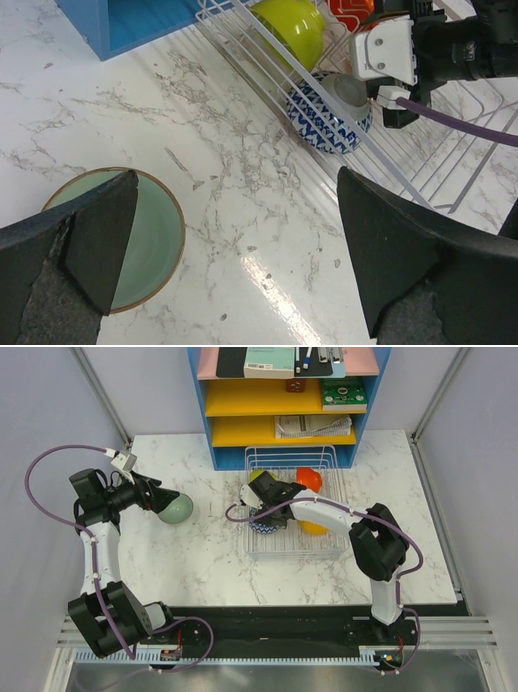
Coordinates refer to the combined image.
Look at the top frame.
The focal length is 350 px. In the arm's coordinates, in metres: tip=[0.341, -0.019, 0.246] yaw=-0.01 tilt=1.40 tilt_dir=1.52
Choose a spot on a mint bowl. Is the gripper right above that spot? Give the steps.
Mint bowl: at (142, 231)
Going straight down, the gripper lands at: (184, 265)
Offset right in the image ≈ -0.044 m
Offset up in the image ≈ 0.025 m
Image right, in the arm's axes = (cos(yaw), sin(yaw)) = (cos(-0.01), sin(-0.01)) = (1.000, -0.010)
Image up, in the arm's axes = (-sin(yaw), cos(yaw)) = (0.010, 1.000)
Move = offset right × image right + offset up × image up = -0.044 × (1.000, -0.010) + 0.025 × (0.010, 1.000) = (-0.044, 0.025) m
Target = tip + move = (0.341, -0.019) + (-0.044, 0.025) = (0.297, 0.006) m
Length of the move = √((-0.044)² + 0.025²) = 0.051 m
Lined up (within 0.02 m)? 0.051 ≥ 0.02, so no
